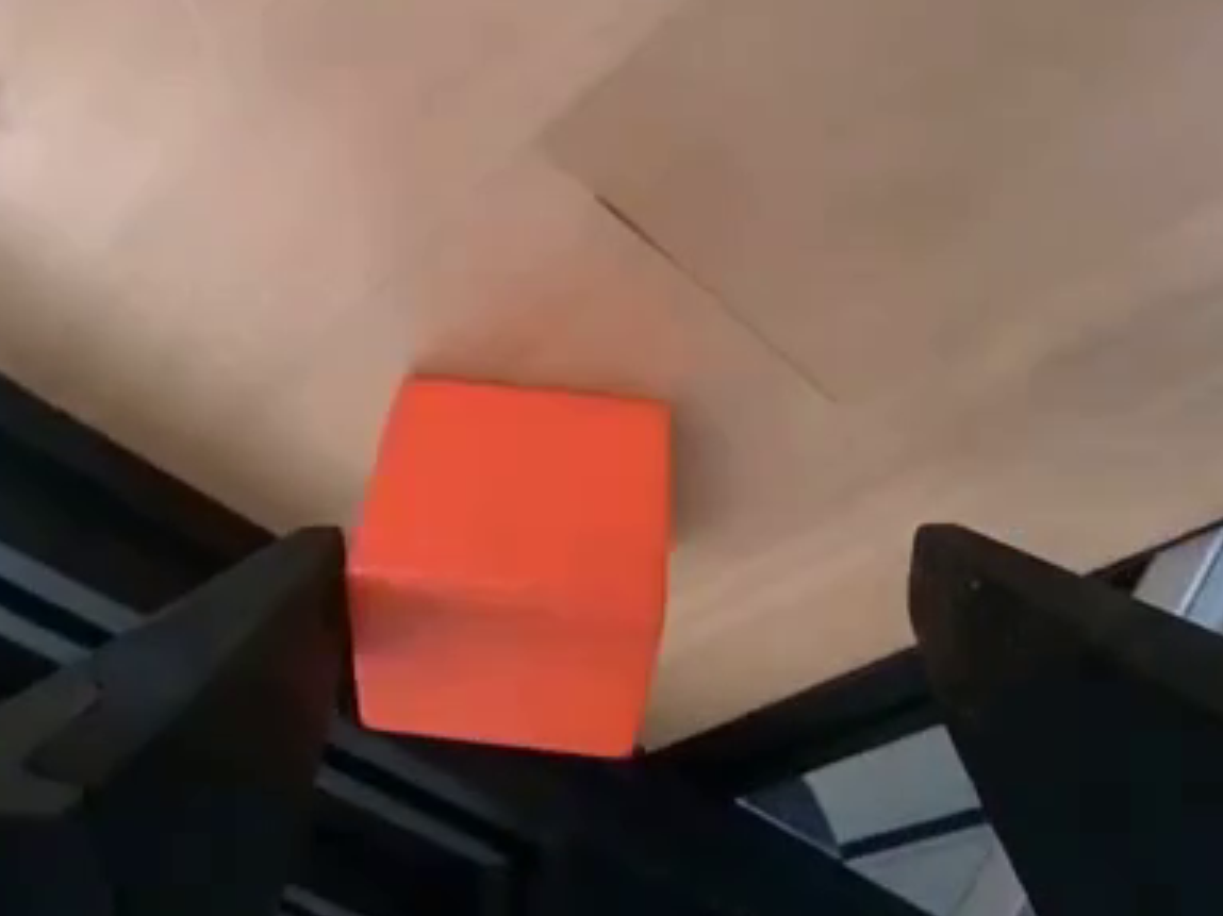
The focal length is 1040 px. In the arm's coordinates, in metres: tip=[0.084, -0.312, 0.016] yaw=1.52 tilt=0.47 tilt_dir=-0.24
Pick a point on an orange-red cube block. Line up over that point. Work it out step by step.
Orange-red cube block: pixel (506, 560)
Going straight down, the gripper lands at: (621, 577)
Error right in the picture ≈ -0.012 m
Error up in the picture ≈ 0.006 m
Picture right, in the arm's axes = (cos(yaw), sin(yaw)) = (cos(1.52), sin(1.52)) = (0.051, 0.999)
Picture up, in the arm's axes = (-sin(yaw), cos(yaw)) = (-0.999, 0.051)
Move = error right × picture right + error up × picture up = -0.012 × (0.051, 0.999) + 0.006 × (-0.999, 0.051) = (-0.007, -0.012) m
Goal = tip + move = (0.084, -0.312) + (-0.007, -0.012) = (0.077, -0.324) m
Distance to move = √((-0.007)² + (-0.012)²) = 0.014 m
Lined up before the move (within 0.02 m)? 0.014 < 0.02, so yes
